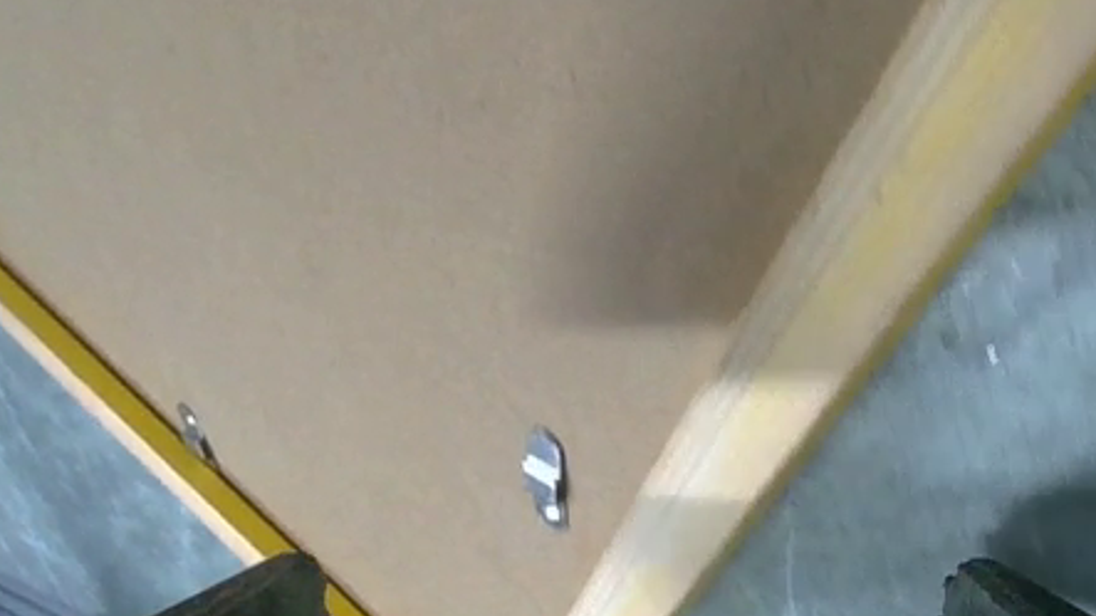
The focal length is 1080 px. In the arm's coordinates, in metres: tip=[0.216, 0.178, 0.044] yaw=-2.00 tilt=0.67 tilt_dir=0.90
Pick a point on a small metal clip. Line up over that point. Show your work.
Small metal clip: pixel (543, 446)
Going straight down, the gripper lands at: (737, 478)
Error right in the picture ≈ -0.044 m
Error up in the picture ≈ -0.018 m, after correcting for the viewing angle (in raw pixels, the point is above the landing spot)
Picture right, in the arm's axes = (cos(yaw), sin(yaw)) = (cos(-2.00), sin(-2.00)) = (-0.416, -0.909)
Picture up, in the arm's axes = (-sin(yaw), cos(yaw)) = (0.909, -0.416)
Move = error right · picture right + error up · picture up = -0.044 · (-0.416, -0.909) + (-0.018) · (0.909, -0.416) = (0.002, 0.047) m
Goal = tip + move = (0.216, 0.178) + (0.002, 0.047) = (0.218, 0.225) m
Length of the move = √(0.002² + 0.047²) = 0.047 m
Lined up to begin with (within 0.02 m)? 0.047 ≥ 0.02, so no
